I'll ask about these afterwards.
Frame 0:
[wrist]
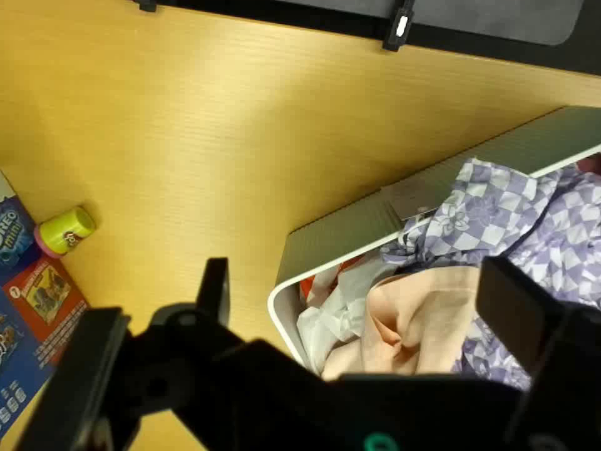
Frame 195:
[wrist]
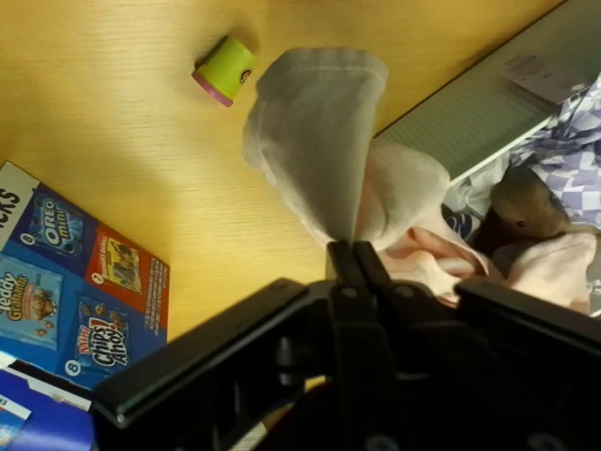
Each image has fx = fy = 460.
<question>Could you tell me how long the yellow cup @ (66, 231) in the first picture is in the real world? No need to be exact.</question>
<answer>From one end to the other, the yellow cup @ (66, 231) in the first picture is roughly 73 mm.</answer>
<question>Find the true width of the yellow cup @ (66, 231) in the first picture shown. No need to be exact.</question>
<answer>To grasp the yellow cup @ (66, 231) in the first picture shown, the gripper must open about 45 mm.</answer>
